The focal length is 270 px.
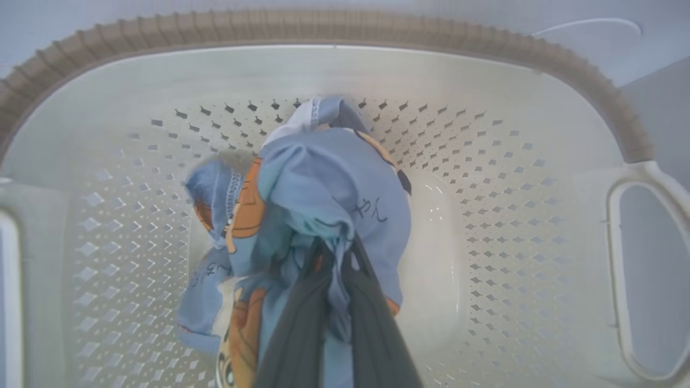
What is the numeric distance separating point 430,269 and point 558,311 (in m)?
0.088

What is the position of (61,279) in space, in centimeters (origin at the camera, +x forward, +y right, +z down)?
(10.9, -12.2, 4.1)

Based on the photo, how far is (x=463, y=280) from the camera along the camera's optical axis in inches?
8.61

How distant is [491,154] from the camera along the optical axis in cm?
16.7

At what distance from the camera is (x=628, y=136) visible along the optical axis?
108mm

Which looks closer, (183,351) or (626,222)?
(626,222)

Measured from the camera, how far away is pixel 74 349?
111 millimetres

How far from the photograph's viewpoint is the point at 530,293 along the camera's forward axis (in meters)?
0.176

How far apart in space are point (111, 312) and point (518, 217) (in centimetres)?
25.4

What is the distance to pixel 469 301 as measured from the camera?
21.5 cm

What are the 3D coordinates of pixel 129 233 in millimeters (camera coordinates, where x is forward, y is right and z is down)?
(143, -116, 26)

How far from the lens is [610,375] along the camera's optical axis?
122 millimetres

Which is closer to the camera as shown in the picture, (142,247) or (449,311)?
(142,247)

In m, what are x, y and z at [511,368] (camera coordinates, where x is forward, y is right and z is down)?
(0.176, 0.119, 0.128)

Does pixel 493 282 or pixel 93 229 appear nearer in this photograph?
pixel 93 229

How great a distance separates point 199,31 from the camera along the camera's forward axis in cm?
9.7

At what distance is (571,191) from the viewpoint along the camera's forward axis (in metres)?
0.142

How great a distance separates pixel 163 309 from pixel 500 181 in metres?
0.242

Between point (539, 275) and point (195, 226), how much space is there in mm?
244

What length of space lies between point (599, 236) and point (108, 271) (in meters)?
0.259

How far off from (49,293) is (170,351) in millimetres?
89
